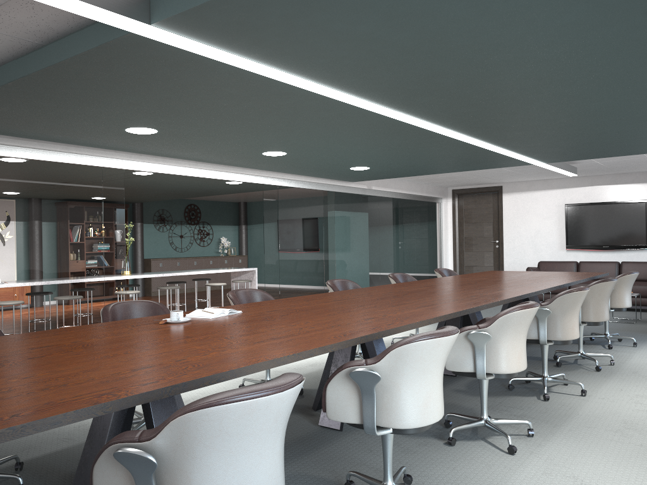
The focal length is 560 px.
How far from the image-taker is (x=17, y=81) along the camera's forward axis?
3.14 meters

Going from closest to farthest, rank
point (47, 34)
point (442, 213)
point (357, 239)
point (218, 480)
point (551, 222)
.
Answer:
point (218, 480), point (47, 34), point (357, 239), point (551, 222), point (442, 213)

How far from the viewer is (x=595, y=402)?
3751 mm

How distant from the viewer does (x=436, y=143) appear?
533 cm

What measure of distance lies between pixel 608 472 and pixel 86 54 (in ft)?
10.5

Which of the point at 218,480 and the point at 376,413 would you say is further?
the point at 376,413

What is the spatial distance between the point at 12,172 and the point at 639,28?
4673 mm

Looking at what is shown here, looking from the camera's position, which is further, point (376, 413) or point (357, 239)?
point (357, 239)

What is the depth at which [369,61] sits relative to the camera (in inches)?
114

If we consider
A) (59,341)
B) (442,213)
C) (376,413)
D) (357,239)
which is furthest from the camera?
(442,213)

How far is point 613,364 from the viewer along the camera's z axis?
4.83 m

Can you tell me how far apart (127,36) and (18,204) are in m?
2.97

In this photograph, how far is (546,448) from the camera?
9.67 feet

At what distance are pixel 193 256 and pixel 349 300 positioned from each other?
10440mm

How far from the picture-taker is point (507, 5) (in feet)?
7.31

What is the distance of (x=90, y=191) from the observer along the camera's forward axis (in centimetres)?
534

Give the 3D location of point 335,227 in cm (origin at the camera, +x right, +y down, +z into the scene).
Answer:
(19, -23, 849)

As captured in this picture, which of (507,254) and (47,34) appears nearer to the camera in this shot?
(47,34)

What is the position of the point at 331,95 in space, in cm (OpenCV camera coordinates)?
(5, -92, 349)

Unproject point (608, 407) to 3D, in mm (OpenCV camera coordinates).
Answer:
(1845, 1071, 3631)

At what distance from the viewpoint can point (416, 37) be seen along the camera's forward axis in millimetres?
2565

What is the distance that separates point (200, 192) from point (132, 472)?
882 centimetres

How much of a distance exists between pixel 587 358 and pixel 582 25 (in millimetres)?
3198
